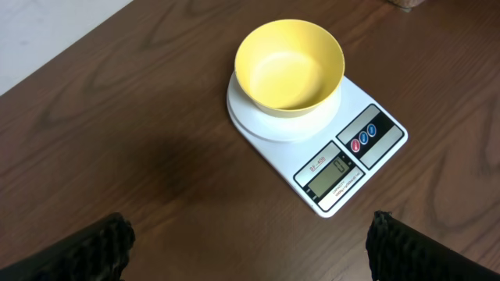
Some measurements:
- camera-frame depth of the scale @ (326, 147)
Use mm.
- 304 mm
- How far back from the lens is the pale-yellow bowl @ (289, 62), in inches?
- 13 in
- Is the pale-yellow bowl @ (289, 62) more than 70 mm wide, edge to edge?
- yep
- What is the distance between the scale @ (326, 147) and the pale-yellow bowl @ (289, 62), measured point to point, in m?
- 0.12 m
